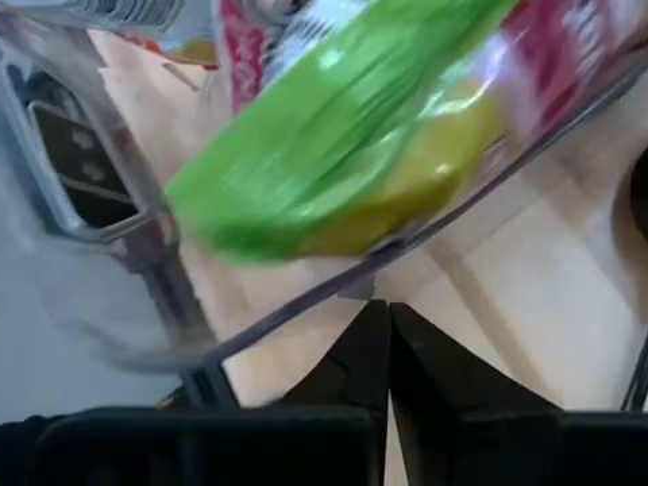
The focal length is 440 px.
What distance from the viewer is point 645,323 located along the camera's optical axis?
132mm

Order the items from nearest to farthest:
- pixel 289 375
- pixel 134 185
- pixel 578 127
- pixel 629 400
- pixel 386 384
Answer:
1. pixel 386 384
2. pixel 629 400
3. pixel 578 127
4. pixel 289 375
5. pixel 134 185

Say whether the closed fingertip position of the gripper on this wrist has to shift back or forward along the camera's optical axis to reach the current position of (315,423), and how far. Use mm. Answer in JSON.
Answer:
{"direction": "back", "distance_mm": 74}

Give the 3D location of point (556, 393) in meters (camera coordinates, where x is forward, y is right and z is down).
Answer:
(0.138, 0.076, 0.049)

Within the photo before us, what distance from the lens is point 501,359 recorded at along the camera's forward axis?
0.478 ft

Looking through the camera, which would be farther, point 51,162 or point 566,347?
point 51,162

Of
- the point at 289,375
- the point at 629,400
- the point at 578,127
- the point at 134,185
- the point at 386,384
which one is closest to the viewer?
the point at 386,384

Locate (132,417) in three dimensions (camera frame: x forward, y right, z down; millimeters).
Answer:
(36, -15, 14)

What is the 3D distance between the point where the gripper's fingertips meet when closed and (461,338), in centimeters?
5.6

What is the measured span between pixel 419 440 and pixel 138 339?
0.543 ft

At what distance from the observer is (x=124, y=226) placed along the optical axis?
0.197 m

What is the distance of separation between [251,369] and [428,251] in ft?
0.278

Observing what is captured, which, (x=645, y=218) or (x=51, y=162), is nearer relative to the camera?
(x=645, y=218)

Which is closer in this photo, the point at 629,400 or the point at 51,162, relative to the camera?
the point at 629,400

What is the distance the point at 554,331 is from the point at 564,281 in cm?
1.7

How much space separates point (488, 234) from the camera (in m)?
0.155

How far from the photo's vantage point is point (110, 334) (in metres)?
0.213

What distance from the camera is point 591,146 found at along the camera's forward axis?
147 mm

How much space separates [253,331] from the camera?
0.595ft

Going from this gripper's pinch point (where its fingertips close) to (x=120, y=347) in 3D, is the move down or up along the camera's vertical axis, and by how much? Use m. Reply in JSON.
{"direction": "down", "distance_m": 0.029}

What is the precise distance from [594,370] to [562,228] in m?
0.047

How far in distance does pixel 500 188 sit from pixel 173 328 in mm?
148

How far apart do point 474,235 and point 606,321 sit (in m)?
0.051

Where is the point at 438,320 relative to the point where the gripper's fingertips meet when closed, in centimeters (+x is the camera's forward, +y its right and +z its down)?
(4.7, 2.4, 0.9)

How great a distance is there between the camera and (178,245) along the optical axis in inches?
7.96

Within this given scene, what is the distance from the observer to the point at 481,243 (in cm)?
15.5

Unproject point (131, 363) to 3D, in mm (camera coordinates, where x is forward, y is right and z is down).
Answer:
(204, -87, 55)
